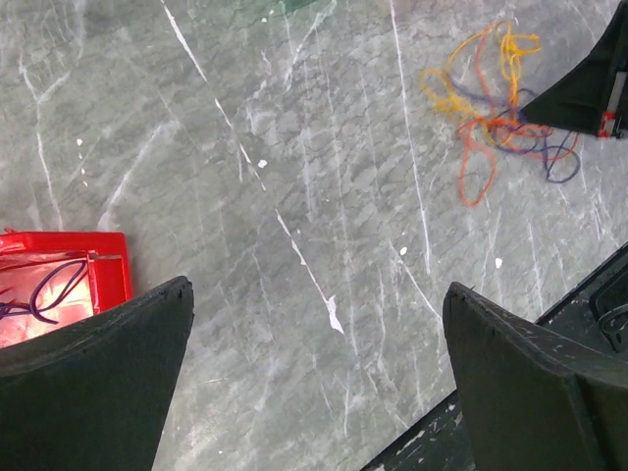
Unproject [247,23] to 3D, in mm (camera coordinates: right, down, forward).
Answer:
(-54, -173, 348)

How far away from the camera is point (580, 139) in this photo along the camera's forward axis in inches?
18.05

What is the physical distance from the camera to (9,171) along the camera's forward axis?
0.28 metres

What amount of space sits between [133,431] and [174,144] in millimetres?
250

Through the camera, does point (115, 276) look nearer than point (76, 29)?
Yes

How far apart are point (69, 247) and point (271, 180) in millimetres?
153

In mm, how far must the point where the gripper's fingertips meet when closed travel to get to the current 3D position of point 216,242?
189

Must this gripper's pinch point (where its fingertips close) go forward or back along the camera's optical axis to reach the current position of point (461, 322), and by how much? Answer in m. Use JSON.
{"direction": "back", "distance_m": 0.025}

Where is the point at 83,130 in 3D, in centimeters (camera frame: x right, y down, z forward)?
(-16.0, -7.3, 30.2)

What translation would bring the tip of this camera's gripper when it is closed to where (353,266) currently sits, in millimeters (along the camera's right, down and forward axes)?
(32, 8, 207)

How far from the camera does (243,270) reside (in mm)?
327

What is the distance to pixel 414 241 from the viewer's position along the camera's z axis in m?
0.38

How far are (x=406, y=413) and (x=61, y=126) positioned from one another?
346mm

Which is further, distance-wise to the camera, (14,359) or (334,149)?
(334,149)

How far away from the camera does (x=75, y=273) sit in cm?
28.9

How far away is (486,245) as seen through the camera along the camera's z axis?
0.40 m

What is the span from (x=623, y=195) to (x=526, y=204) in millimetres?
152

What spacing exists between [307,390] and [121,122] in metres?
0.24

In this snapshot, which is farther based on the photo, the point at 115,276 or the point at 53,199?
the point at 53,199

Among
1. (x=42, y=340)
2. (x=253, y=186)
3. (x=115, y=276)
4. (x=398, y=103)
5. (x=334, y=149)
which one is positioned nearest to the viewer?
(x=42, y=340)

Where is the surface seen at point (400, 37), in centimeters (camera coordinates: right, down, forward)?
(8.2, -18.6, 39.4)

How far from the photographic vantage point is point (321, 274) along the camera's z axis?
346 millimetres

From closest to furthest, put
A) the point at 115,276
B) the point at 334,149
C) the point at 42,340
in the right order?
the point at 42,340 → the point at 115,276 → the point at 334,149

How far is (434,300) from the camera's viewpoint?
37.7 centimetres

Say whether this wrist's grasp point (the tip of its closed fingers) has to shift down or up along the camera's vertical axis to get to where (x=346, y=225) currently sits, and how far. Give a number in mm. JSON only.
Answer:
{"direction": "up", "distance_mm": 27}

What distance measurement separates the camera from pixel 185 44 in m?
0.33

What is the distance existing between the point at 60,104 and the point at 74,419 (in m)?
0.28
